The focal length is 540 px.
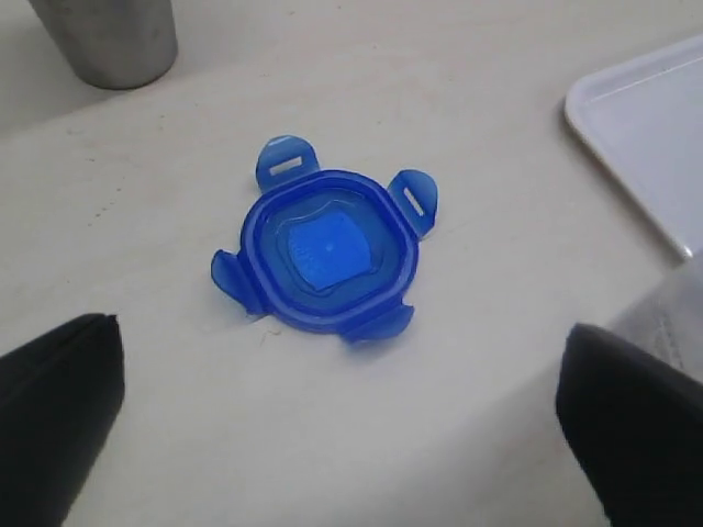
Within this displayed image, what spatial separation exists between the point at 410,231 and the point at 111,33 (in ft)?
0.585

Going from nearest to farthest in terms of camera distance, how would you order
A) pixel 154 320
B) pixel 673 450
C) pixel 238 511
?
pixel 673 450 < pixel 238 511 < pixel 154 320

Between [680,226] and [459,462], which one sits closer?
[459,462]

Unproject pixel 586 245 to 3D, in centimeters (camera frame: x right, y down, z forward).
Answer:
(12.0, 0.3, 27.6)

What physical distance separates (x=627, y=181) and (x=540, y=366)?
4.51 inches

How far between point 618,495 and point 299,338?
171mm

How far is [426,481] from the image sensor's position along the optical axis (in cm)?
21.9

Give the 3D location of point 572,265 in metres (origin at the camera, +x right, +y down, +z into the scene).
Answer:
(0.111, 0.013, 0.270)

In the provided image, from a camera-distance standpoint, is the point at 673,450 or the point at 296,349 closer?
the point at 673,450

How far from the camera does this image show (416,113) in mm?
313

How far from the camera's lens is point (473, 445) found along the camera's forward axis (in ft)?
0.745

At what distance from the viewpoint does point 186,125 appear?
30.1cm

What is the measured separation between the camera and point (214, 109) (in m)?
0.307

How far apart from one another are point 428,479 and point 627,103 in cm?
24.3

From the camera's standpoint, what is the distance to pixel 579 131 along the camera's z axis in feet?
0.997

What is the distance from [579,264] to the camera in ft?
0.889

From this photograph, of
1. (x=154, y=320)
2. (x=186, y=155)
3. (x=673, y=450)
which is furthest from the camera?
(x=186, y=155)

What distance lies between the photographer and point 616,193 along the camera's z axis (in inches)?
11.52

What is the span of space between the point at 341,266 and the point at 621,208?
0.153m

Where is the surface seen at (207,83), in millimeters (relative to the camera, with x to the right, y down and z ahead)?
(-83, -90, 316)

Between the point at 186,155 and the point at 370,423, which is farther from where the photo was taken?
the point at 186,155

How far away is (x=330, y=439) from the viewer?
22.5 cm
